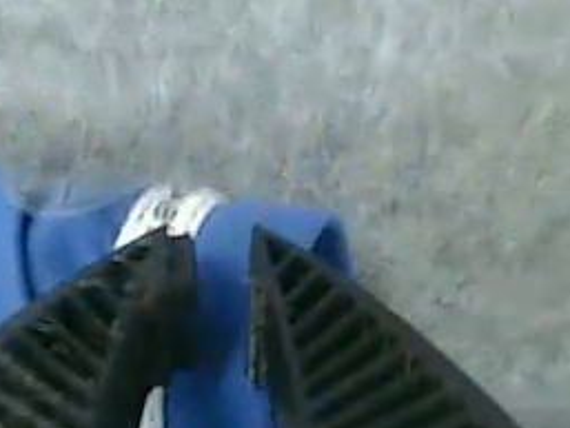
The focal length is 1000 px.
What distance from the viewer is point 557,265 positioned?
16.6cm

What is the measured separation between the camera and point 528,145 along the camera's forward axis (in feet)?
0.537

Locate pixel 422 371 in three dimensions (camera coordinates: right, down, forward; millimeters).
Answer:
(14, 16, 107)

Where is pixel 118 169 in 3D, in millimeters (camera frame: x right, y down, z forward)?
(-26, -7, 159)

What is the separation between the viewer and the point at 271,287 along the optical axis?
124mm

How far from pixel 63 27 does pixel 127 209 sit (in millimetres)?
33

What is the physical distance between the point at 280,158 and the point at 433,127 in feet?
0.083

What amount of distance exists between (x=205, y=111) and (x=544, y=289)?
6.2 centimetres

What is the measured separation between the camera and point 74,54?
0.157m

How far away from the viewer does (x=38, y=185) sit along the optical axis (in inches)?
6.20

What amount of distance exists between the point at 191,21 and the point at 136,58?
0.035ft

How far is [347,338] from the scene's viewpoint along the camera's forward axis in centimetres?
11.5

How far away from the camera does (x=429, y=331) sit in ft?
0.541

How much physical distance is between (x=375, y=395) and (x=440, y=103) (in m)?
0.070

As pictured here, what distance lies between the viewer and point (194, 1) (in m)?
0.158

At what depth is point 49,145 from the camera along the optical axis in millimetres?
158

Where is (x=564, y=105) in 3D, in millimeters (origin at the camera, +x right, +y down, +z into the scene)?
(45, -18, 163)
